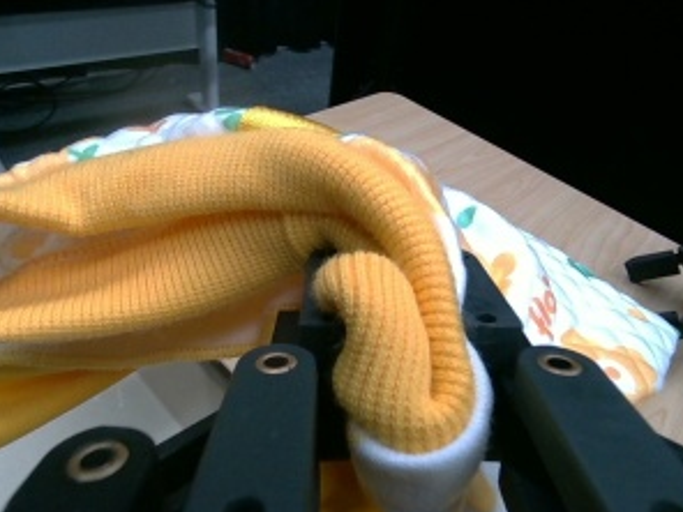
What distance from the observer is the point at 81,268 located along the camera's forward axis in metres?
0.097

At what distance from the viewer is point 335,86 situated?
1.563 m

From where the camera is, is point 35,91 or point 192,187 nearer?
point 192,187

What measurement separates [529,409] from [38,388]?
119 mm

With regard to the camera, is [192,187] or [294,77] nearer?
[192,187]

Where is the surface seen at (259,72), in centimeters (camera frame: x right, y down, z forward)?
(-35.9, -80.6, 219.7)

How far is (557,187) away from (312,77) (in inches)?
72.99

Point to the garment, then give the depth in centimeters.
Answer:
(197,197), 9.1 centimeters

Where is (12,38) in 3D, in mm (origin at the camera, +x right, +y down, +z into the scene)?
(-904, -600, 1363)

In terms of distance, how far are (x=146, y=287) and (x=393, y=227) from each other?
1.94 inches

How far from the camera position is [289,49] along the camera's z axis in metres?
2.422

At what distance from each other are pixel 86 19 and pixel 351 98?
80.6 centimetres

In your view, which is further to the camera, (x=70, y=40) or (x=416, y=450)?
(x=70, y=40)

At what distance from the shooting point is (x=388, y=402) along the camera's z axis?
2.67 inches

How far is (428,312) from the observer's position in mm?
75

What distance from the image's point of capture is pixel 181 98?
1.922 m

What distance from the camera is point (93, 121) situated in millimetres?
1717

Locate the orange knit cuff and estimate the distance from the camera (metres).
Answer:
(393,335), 0.071 metres

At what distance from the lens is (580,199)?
0.561m
